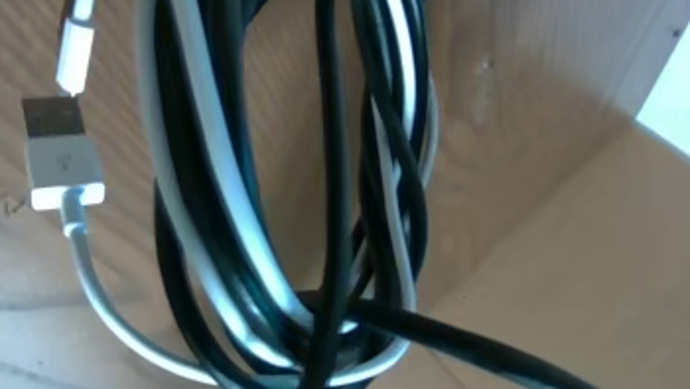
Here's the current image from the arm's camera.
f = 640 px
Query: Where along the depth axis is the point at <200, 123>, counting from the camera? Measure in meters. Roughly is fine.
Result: 0.08 m.
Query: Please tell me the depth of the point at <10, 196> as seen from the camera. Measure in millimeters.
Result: 196 mm.
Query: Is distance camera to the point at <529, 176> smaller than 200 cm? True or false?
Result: True.
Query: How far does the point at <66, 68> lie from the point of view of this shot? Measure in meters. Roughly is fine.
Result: 0.17 m.
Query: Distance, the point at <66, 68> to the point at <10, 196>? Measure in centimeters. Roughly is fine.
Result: 5 cm.
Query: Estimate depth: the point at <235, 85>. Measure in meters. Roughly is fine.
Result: 0.09 m.
